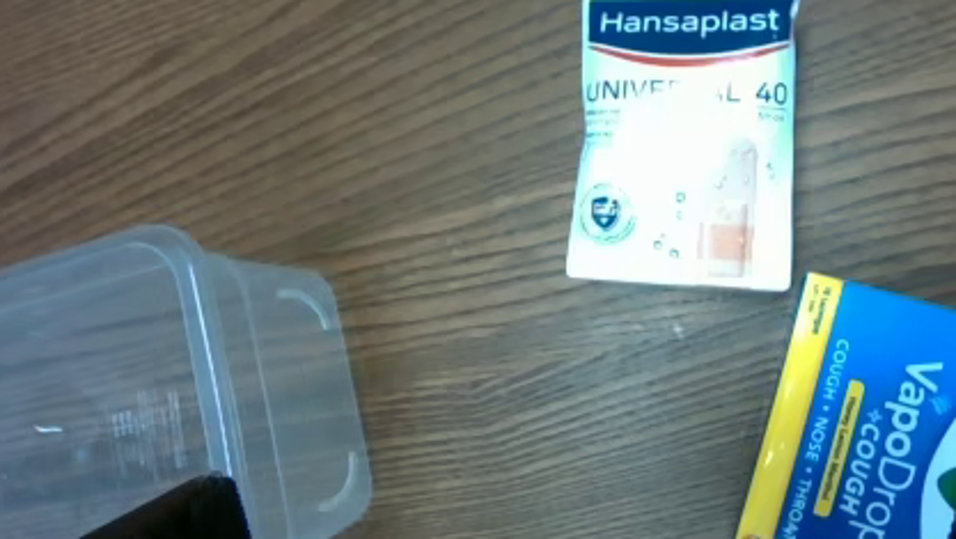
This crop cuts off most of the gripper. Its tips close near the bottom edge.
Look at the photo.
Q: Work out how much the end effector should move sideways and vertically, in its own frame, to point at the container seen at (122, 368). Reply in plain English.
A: Move 22.3 cm left and 12.8 cm down.
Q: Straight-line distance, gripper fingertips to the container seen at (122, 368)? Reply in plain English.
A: Roughly 34.0 cm.
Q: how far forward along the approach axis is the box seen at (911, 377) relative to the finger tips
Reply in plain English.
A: Approx. 13.6 cm.
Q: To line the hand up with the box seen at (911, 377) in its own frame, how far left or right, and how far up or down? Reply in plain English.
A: It's 10.8 cm right and 7.1 cm down.
